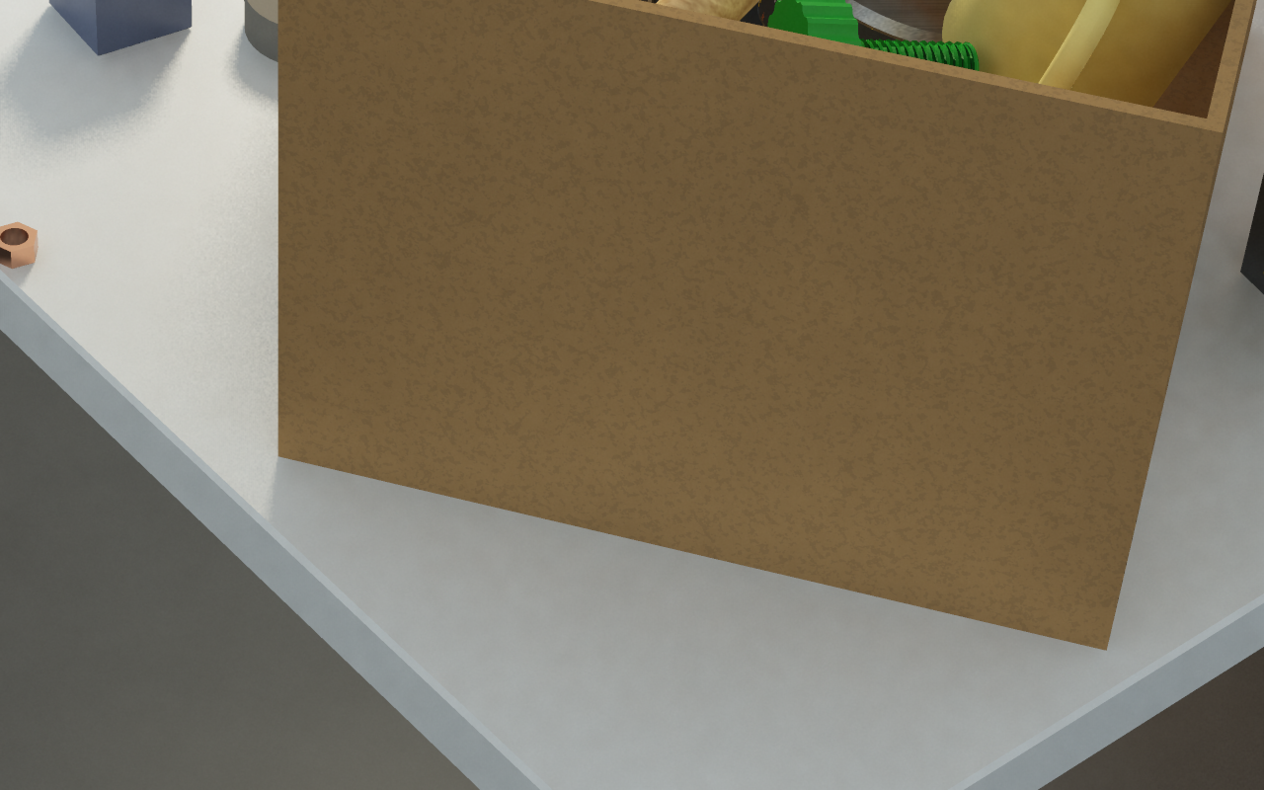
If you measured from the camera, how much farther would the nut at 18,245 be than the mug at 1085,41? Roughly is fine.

My estimate is 198 mm.

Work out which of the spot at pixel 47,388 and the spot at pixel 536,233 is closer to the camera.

Closer: the spot at pixel 536,233

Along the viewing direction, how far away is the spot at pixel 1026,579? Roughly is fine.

Close to 1154 mm.

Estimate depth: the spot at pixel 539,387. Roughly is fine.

Around 1158 mm.

